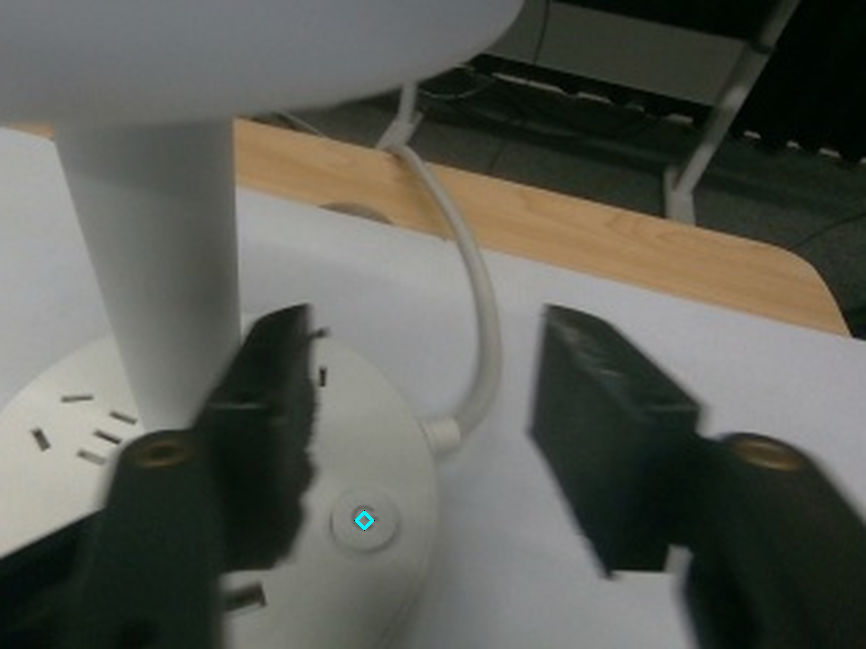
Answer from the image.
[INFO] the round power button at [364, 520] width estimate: 16 mm
